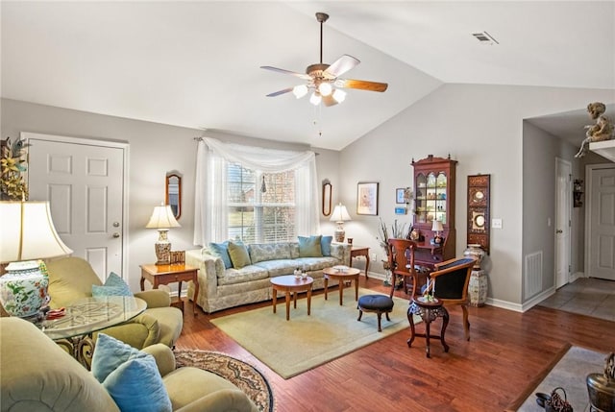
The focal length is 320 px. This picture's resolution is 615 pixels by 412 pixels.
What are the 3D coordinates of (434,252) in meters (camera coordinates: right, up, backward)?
(1.94, -0.70, -4.91)

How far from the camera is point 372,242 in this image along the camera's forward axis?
6.32 metres

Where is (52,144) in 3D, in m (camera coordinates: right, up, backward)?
(-3.07, 0.74, -3.87)

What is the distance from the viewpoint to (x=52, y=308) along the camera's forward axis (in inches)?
90.5

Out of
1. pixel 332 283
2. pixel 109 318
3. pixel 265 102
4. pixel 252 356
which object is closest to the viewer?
pixel 109 318

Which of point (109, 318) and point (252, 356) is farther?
point (252, 356)

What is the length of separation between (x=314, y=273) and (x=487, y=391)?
2.98 m

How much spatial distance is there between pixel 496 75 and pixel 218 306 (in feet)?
14.8

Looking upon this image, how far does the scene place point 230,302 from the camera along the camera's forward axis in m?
4.26

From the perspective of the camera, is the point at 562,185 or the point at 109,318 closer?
the point at 109,318

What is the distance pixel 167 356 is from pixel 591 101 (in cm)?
497

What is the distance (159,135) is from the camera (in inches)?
183

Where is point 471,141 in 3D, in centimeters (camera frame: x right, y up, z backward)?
(246, 97, -483)

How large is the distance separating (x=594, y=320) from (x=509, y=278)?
3.23ft

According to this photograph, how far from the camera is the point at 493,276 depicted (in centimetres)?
458

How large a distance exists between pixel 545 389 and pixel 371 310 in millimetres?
1661

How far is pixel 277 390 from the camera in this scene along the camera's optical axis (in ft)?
8.14

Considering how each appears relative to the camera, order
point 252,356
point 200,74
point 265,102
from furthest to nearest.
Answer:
point 265,102 → point 200,74 → point 252,356

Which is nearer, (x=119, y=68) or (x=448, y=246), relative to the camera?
(x=119, y=68)

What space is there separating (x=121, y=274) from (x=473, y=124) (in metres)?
5.45

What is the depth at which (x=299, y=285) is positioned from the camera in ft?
12.9

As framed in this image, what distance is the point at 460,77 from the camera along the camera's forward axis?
176 inches

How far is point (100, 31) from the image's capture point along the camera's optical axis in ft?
9.65
